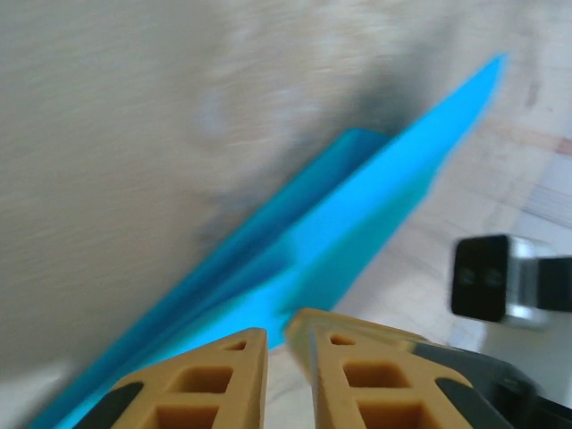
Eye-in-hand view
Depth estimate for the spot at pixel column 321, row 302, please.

approx. 0.163 meters

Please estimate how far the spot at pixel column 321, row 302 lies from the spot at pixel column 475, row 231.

approx. 0.269 meters

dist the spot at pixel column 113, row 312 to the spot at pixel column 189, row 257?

approx. 0.022 meters

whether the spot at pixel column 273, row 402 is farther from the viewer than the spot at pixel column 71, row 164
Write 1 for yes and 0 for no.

1

